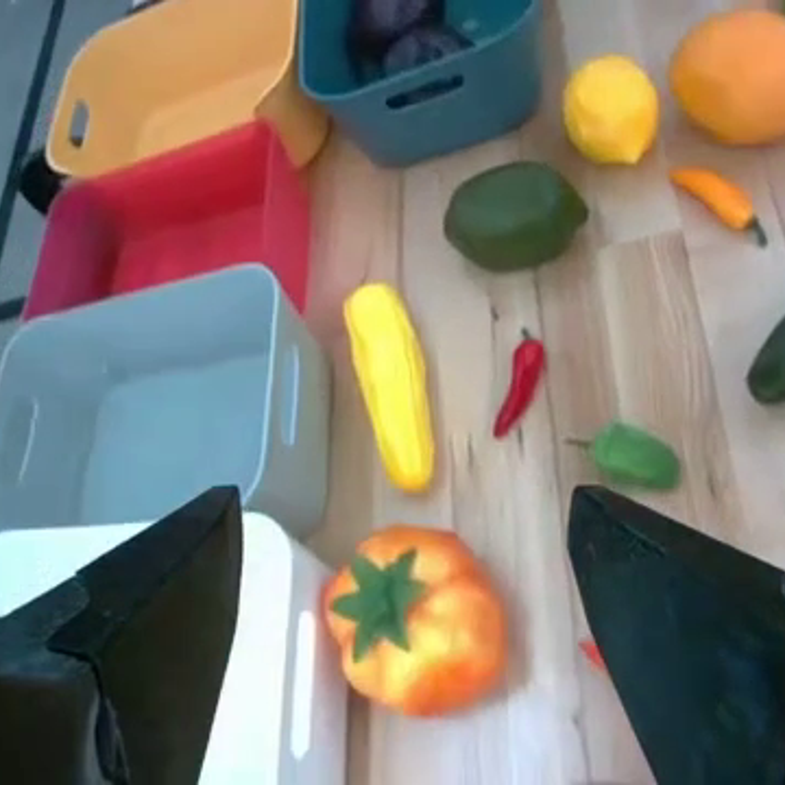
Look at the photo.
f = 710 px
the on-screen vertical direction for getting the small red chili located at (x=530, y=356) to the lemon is up
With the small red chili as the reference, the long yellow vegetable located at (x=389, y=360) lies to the left in the picture.
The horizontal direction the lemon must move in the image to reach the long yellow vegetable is left.
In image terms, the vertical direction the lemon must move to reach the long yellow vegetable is down.
